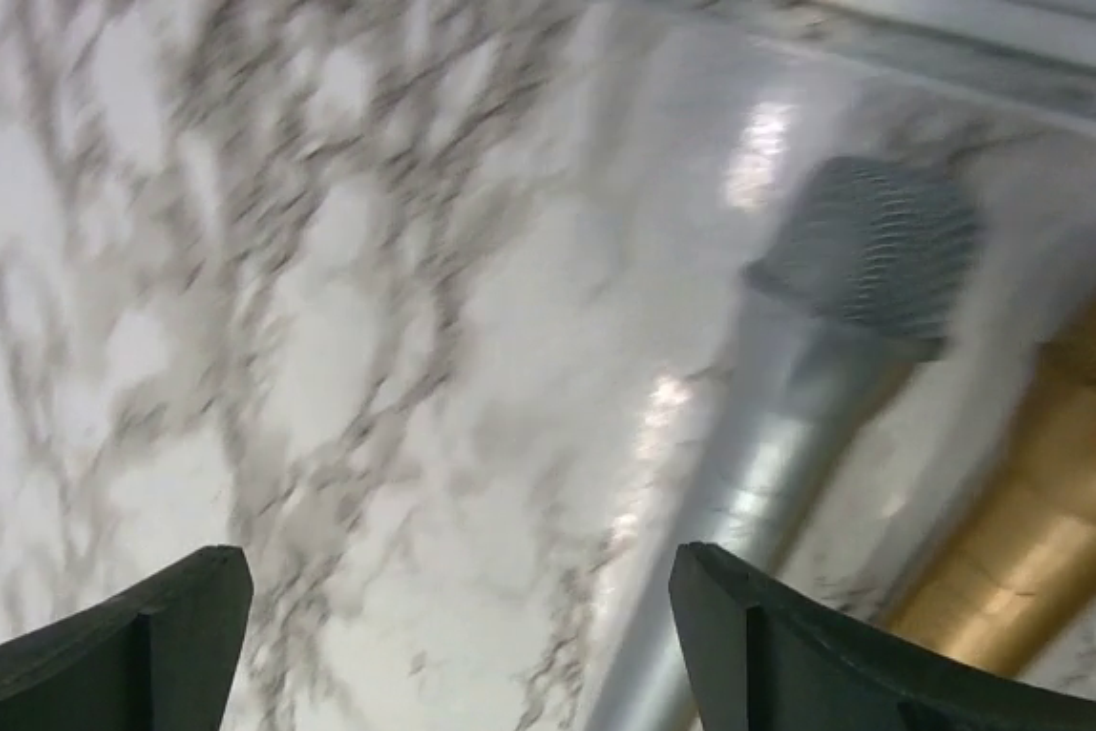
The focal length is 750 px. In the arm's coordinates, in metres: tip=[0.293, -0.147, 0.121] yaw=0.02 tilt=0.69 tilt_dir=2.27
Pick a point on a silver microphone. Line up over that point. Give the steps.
Silver microphone: at (852, 291)
Where the gripper would land: (625, 417)
Offset right in the picture ≈ 0.062 m
Offset up in the picture ≈ 0.049 m
Picture right, in the arm's axes = (cos(yaw), sin(yaw)) = (cos(0.02), sin(0.02)) = (1.000, 0.020)
Picture up, in the arm's axes = (-sin(yaw), cos(yaw)) = (-0.020, 1.000)
Move = offset right × picture right + offset up × picture up = 0.062 × (1.000, 0.020) + 0.049 × (-0.020, 1.000) = (0.061, 0.050) m
Goal = tip + move = (0.293, -0.147) + (0.061, 0.050) = (0.354, -0.097) m
Length of the move = √(0.061² + 0.050²) = 0.079 m
Lined up already (within 0.02 m)? 0.079 ≥ 0.02, so no
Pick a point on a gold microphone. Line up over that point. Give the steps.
Gold microphone: at (1009, 581)
Where the gripper would land: (625, 417)
Offset right in the picture ≈ 0.105 m
Offset up in the picture ≈ -0.018 m
Picture right, in the arm's axes = (cos(yaw), sin(yaw)) = (cos(0.02), sin(0.02)) = (1.000, 0.020)
Picture up, in the arm's axes = (-sin(yaw), cos(yaw)) = (-0.020, 1.000)
Move = offset right × picture right + offset up × picture up = 0.105 × (1.000, 0.020) + (-0.018) × (-0.020, 1.000) = (0.105, -0.016) m
Goal = tip + move = (0.293, -0.147) + (0.105, -0.016) = (0.398, -0.163) m
Length of the move = √(0.105² + (-0.016)²) = 0.106 m
Lined up already (within 0.02 m)? 0.106 ≥ 0.02, so no
